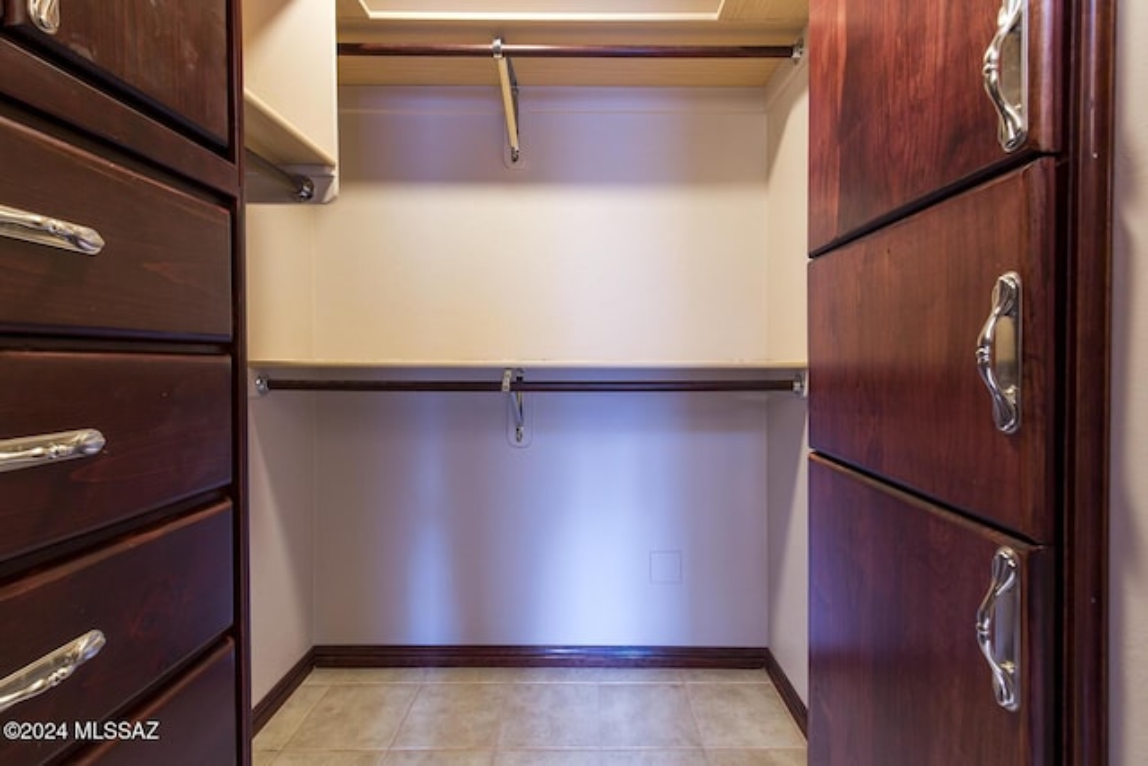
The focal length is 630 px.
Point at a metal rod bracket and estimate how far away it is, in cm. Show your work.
Location: (515, 406)
Endpoints: (512, 368), (521, 445)
Span in pixels = sqrt((521 - 512)**2 + (445 - 368)**2) = 78 px
True span ~ 26.2 cm
Depth = focal length * true span / span in pixels = 630 * 26.2 / 78 = 211.6 cm
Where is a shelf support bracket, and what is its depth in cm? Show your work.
Location: (508, 99)
Endpoints: (499, 38), (517, 162)
Span in pixels = sqrt((517 - 499)**2 + (162 - 38)**2) = 125 px
True span ~ 36.5 cm
Depth = focal length * true span / span in pixels = 630 * 36.5 / 125 = 184.0 cm
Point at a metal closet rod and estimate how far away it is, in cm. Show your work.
Location: (531, 383)
Endpoints: (257, 383), (800, 388)
Span in pixels = sqrt((800 - 257)**2 + (388 - 383)**2) = 543 px
True span ~ 161.7 cm
Depth = focal length * true span / span in pixels = 630 * 161.7 / 543 = 187.6 cm
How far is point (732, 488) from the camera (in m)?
2.15
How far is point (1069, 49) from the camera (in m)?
0.78
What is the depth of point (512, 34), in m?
1.79
